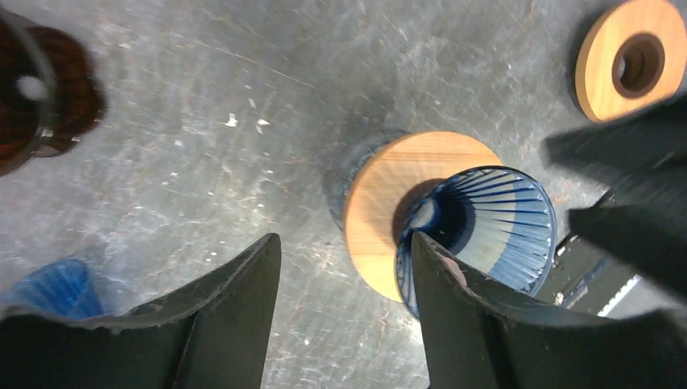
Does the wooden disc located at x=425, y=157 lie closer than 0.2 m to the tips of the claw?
Yes.
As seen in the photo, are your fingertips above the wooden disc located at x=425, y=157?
No.
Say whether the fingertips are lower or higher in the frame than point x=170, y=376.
Higher.
